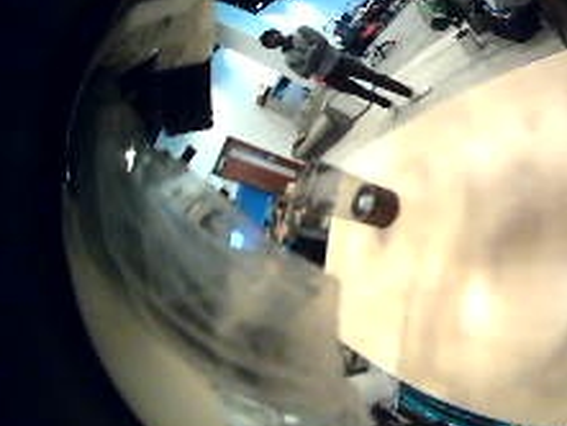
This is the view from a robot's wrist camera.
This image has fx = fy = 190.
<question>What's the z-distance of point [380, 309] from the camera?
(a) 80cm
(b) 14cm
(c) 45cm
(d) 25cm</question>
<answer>(c)</answer>
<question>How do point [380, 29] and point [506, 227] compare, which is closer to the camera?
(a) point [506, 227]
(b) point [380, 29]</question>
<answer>(a)</answer>
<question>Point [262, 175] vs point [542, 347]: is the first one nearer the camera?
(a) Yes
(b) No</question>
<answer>(b)</answer>
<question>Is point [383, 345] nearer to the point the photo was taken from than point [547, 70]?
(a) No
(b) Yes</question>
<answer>(a)</answer>
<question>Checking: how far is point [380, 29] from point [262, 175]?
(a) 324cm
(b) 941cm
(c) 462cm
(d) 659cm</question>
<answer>(c)</answer>
